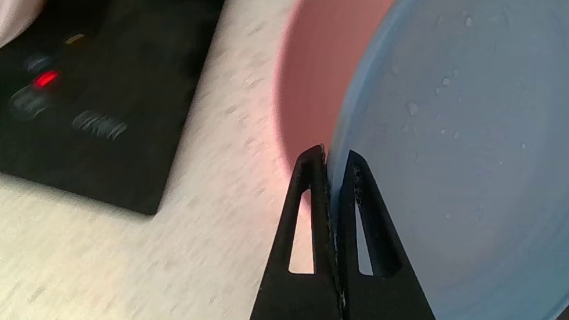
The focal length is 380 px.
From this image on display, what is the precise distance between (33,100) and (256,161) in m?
0.110

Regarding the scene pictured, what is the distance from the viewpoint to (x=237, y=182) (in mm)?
208

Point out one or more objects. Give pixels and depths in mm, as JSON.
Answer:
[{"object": "black stovetop", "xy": [79, 90], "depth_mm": 179}, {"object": "blue plate", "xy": [497, 137], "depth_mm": 170}, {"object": "pink plate", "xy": [317, 61], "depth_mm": 188}]

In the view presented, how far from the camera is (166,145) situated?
19.3 cm

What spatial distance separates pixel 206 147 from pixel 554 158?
0.179 m

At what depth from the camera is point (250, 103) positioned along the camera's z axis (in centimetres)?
19.6

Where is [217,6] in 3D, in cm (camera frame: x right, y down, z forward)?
(-3.1, -7.2, 18.0)

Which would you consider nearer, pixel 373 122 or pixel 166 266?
pixel 373 122

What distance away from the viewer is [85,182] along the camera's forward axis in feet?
0.627

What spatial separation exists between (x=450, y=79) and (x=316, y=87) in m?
0.066

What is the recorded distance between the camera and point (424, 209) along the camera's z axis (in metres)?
0.165

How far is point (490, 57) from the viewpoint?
0.496 ft

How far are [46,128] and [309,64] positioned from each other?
0.131 metres

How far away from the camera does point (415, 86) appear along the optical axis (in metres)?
0.141

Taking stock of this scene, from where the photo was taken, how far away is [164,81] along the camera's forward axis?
0.603 ft

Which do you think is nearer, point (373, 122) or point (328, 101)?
point (373, 122)

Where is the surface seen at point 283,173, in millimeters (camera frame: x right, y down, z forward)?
(-1, 8, 210)

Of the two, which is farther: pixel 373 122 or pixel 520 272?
pixel 520 272
